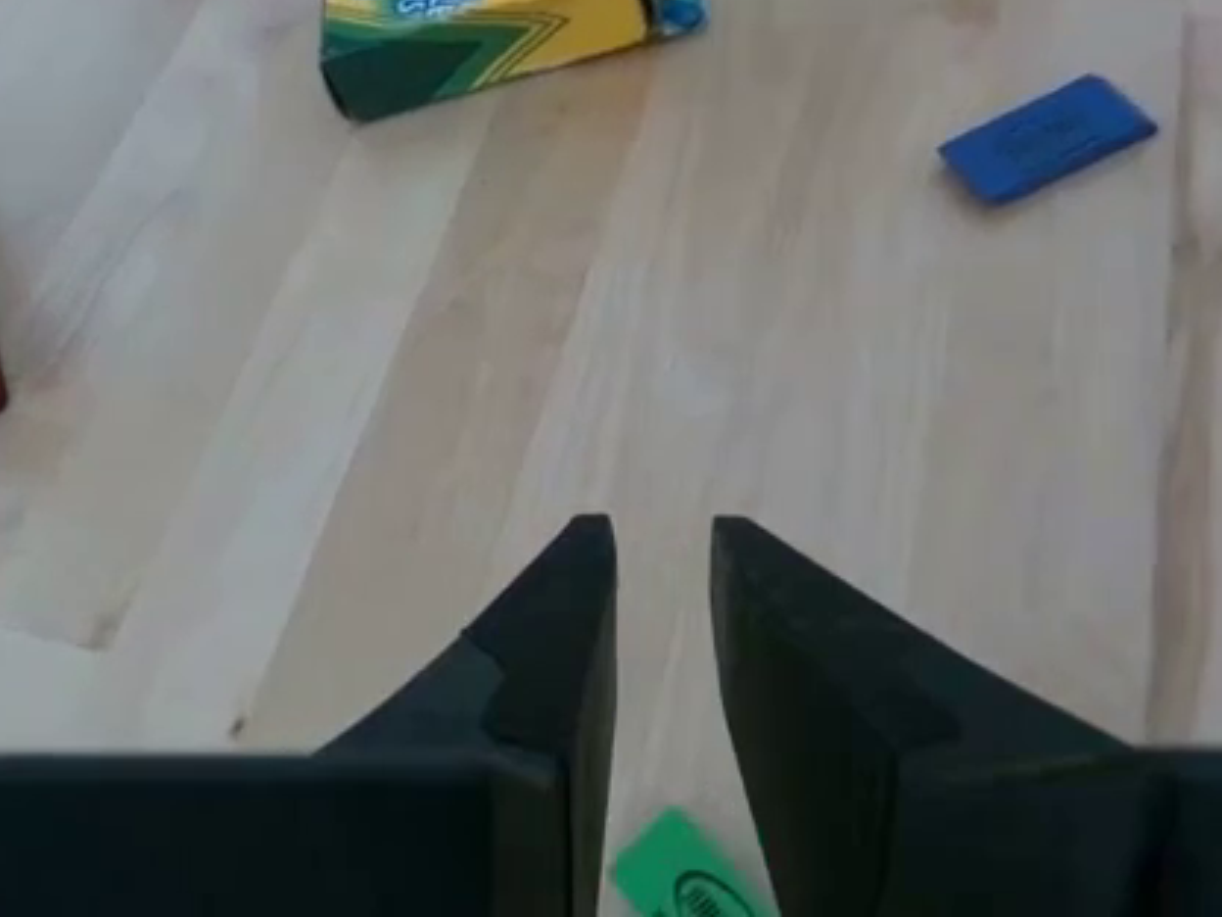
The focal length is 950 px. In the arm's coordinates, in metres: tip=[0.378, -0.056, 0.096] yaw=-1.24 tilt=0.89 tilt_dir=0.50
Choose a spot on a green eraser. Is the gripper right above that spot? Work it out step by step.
Green eraser: at (691, 871)
Going straight down, the gripper lands at: (729, 727)
Error right in the image ≈ -0.008 m
Error up in the image ≈ -0.027 m
Image right, in the arm's axes = (cos(yaw), sin(yaw)) = (cos(-1.24), sin(-1.24)) = (0.325, -0.946)
Image up, in the arm's axes = (-sin(yaw), cos(yaw)) = (0.946, 0.325)
Move = error right × image right + error up × image up = -0.008 × (0.325, -0.946) + (-0.027) × (0.946, 0.325) = (-0.028, -0.001) m
Target = tip + move = (0.378, -0.056) + (-0.028, -0.001) = (0.350, -0.057) m
Length of the move = √((-0.028)² + (-0.001)²) = 0.028 m
Lined up (within 0.02 m)? 0.028 ≥ 0.02, so no
